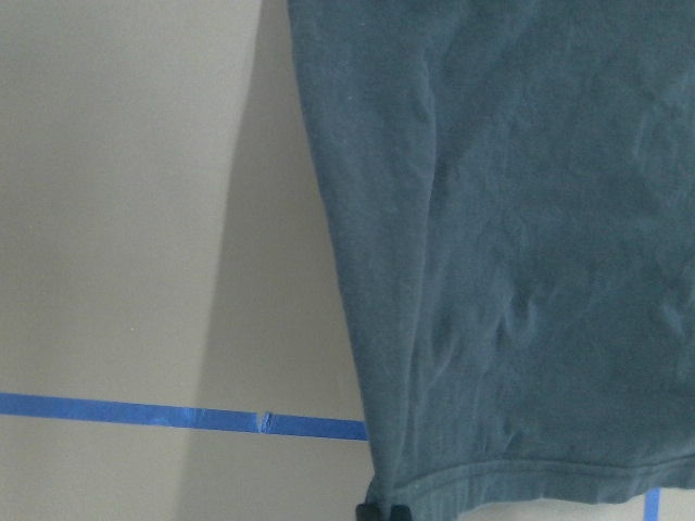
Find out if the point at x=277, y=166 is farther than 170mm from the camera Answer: Yes.
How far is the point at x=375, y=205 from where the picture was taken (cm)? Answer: Looks like 21.5cm.
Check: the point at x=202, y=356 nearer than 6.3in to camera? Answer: No.
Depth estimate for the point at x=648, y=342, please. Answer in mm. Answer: The depth is 279mm.
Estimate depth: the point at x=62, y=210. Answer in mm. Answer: Roughly 241mm from the viewpoint.
